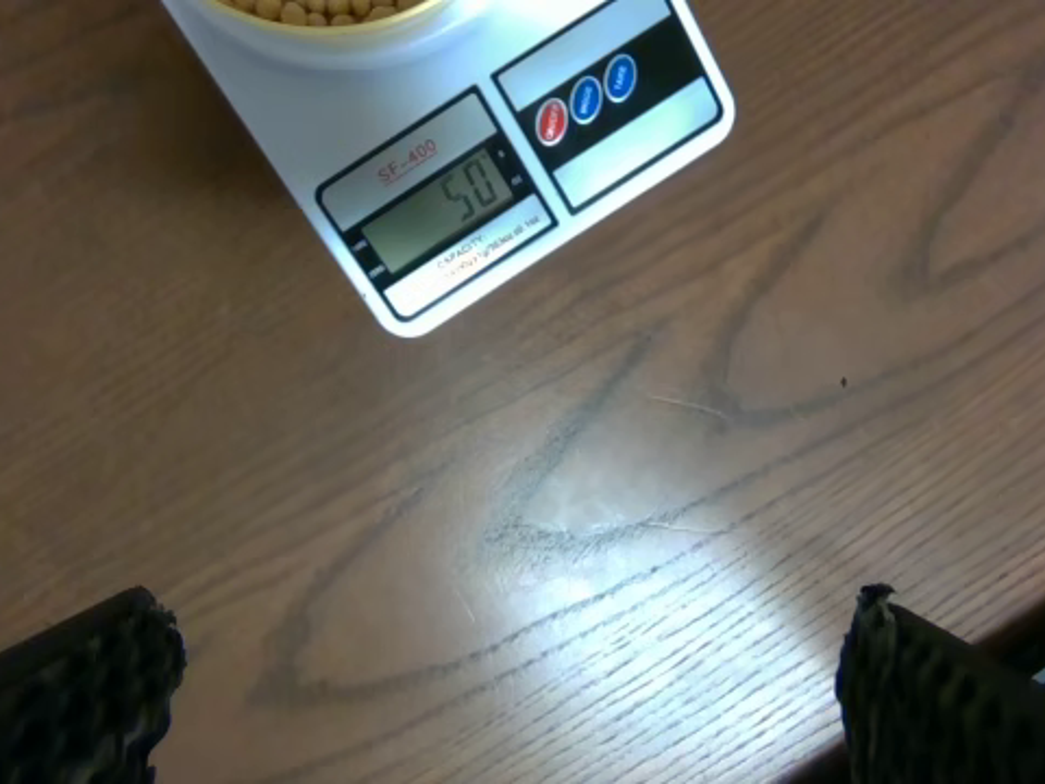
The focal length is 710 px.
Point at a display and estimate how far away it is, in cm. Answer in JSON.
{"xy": [464, 194], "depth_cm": 24.8}
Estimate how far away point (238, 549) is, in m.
0.274
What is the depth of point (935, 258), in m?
0.282
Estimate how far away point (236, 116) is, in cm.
25.6
